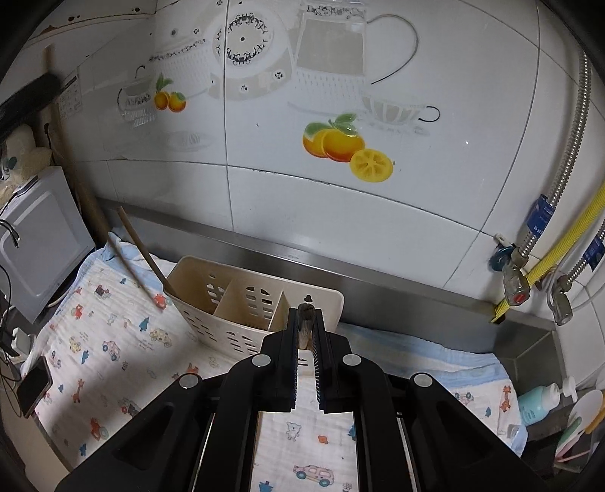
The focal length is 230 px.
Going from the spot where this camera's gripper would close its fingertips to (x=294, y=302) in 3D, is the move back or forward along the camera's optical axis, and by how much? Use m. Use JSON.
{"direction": "forward", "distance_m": 0.141}

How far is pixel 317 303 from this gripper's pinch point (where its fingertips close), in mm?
131

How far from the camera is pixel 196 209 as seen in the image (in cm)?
34.3

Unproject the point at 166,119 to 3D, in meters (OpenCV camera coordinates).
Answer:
(-0.189, -0.193, 0.243)

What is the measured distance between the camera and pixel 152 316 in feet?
1.129

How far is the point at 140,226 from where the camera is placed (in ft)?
1.251

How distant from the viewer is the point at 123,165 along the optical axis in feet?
1.063

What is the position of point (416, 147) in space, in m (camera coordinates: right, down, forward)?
(0.114, -0.110, 0.193)

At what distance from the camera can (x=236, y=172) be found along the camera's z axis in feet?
0.912

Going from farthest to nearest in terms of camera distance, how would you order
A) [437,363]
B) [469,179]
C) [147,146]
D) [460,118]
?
[437,363] > [147,146] > [469,179] > [460,118]

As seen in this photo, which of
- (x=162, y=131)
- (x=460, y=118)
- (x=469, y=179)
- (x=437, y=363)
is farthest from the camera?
(x=437, y=363)

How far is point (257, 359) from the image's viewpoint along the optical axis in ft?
0.253

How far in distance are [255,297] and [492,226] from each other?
1.023ft

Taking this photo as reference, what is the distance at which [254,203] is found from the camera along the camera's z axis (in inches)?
11.95

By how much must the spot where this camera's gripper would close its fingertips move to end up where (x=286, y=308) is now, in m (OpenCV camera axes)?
(-0.020, 0.025, 0.148)

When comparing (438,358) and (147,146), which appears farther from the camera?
(438,358)

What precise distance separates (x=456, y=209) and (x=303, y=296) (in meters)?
0.205

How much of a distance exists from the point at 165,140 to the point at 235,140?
0.417 ft

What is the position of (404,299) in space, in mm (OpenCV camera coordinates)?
(145, 60, 305)

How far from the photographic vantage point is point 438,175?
20.4 centimetres

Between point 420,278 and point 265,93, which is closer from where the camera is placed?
point 265,93

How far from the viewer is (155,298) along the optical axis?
14.61 inches

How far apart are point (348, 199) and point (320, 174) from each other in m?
0.043

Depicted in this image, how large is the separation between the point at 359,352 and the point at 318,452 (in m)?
0.169

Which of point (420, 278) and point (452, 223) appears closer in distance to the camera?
point (452, 223)

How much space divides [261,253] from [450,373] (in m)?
0.379

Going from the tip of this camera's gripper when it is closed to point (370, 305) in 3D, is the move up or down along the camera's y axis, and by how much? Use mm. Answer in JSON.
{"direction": "down", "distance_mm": 36}
